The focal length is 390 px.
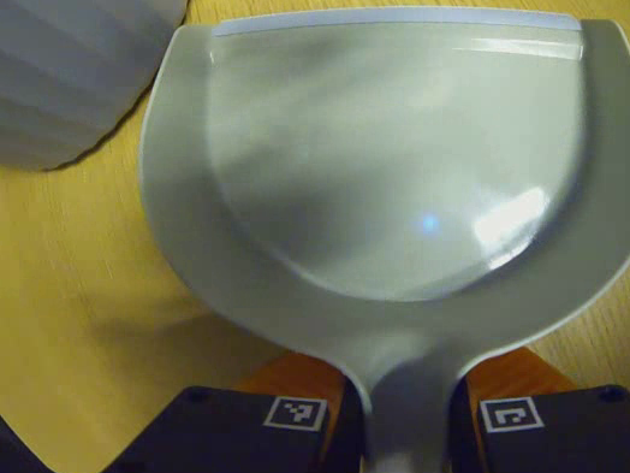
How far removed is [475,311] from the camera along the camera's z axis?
0.126 meters

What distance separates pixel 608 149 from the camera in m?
0.118

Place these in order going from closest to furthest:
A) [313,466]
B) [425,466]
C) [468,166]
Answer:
[313,466]
[425,466]
[468,166]

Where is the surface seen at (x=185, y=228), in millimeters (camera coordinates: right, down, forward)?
(-50, -2, 143)

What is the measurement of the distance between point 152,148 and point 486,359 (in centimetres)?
14.4

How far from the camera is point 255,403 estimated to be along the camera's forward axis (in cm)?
8.7

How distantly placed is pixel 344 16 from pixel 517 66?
81 mm

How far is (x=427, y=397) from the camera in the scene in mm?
103

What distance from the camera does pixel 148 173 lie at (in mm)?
137

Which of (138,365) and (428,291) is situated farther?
(138,365)

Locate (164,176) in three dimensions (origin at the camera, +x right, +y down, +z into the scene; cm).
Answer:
(-6.1, -2.4, 14.4)

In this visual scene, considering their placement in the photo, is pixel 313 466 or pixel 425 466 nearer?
pixel 313 466

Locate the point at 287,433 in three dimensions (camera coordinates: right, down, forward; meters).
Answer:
(-0.008, 0.049, 0.075)

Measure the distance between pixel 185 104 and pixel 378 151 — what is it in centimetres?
8.8

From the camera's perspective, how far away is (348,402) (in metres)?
0.097

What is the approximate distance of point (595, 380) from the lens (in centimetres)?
15.6

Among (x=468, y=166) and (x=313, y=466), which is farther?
(x=468, y=166)

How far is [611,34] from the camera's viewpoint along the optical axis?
10.7cm

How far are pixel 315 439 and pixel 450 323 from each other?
0.070m

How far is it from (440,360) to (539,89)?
130 millimetres

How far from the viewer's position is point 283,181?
0.526 ft

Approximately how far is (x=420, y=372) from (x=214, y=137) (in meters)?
0.135

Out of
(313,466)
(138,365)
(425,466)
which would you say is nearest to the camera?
(313,466)
